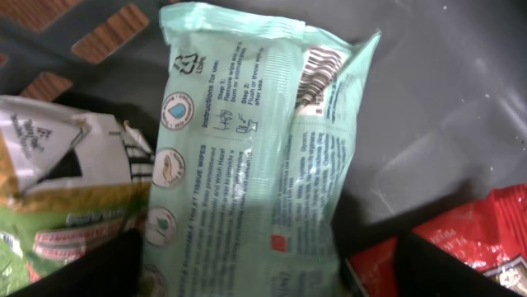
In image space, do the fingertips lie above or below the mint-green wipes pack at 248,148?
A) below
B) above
A

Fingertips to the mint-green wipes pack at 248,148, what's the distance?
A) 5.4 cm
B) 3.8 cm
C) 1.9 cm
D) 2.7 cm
B

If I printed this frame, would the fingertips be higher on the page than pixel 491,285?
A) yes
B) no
A

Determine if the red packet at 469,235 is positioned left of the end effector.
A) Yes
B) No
B

